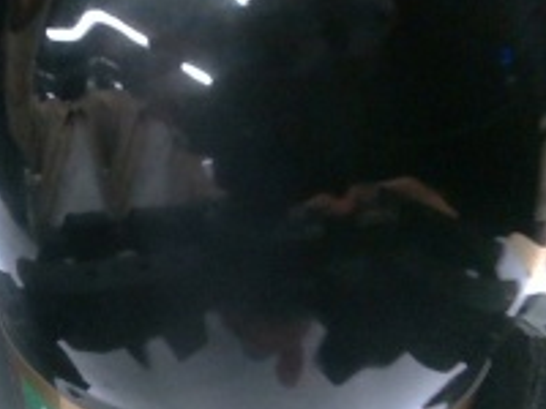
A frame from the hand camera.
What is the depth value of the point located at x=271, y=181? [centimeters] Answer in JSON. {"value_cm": 5.1}
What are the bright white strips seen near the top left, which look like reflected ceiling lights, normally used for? Ceiling lights are normally used to light up a room.
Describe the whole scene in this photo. A dark, glossy, curved surface fills most of the view and shows warped, blurry reflections of its surroundings. Bright white streaks shine near the top left, with brownish and grey shapes below them. Pale grey areas with jagged dark edges run along the bottom.
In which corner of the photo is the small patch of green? The bottom left corner
